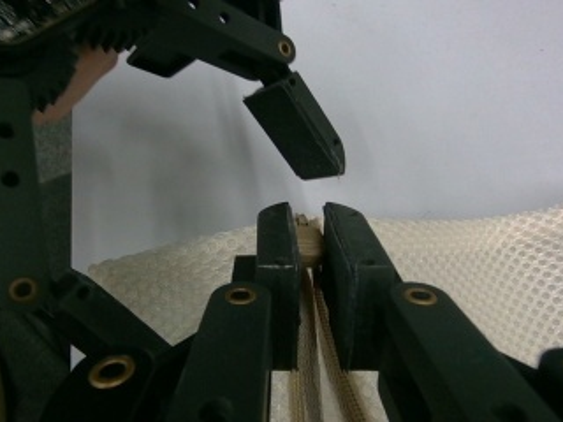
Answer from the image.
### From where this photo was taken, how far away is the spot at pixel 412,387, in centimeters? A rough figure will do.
I'd estimate 6 centimeters.

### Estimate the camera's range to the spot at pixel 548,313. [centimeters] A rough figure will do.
It's roughly 16 centimeters from the lens.

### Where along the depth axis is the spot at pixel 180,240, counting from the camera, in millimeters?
Estimated at 171 millimeters.

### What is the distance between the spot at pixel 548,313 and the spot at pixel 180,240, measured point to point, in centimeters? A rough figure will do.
Around 16 centimeters.

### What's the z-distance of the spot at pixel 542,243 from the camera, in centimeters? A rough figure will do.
It's about 17 centimeters away.

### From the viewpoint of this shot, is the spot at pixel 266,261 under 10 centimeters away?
yes

